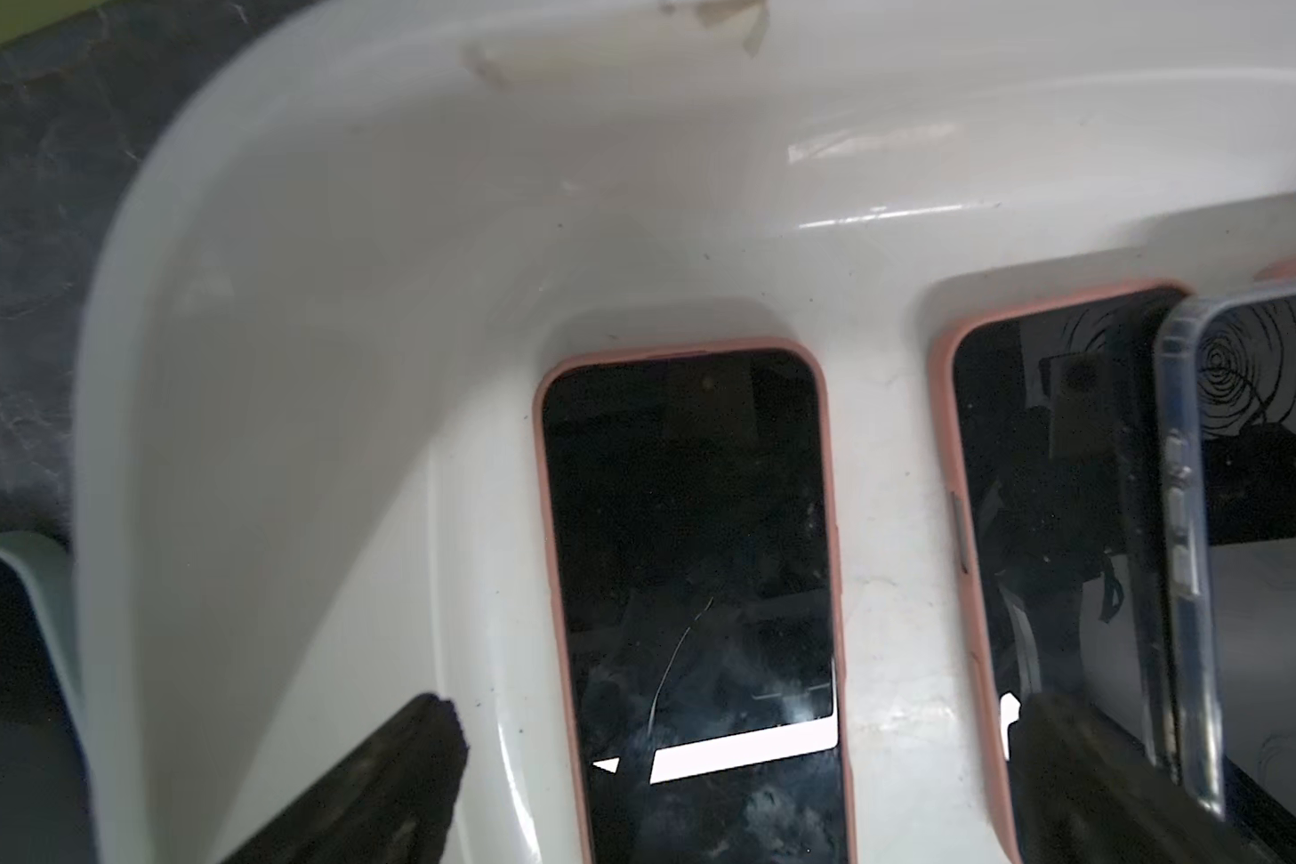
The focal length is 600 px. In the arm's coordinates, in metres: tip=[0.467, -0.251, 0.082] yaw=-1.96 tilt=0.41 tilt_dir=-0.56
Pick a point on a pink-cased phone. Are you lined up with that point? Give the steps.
Pink-cased phone: pixel (691, 607)
Going straight down, the gripper lands at: (719, 571)
Offset right in the picture ~ -0.007 m
Offset up in the picture ~ -0.009 m
Picture right, in the arm's axes = (cos(yaw), sin(yaw)) = (cos(-1.96), sin(-1.96)) = (-0.379, -0.925)
Picture up, in the arm's axes = (-sin(yaw), cos(yaw)) = (0.925, -0.379)
Move = offset right * picture right + offset up * picture up = -0.007 * (-0.379, -0.925) + (-0.009) * (0.925, -0.379) = (-0.006, 0.010) m
Goal = tip + move = (0.467, -0.251) + (-0.006, 0.010) = (0.461, -0.241) m
Length of the move = sqrt((-0.006)**2 + 0.010**2) = 0.012 m
Lined up (within 0.02 m)? 0.012 < 0.02, so yes
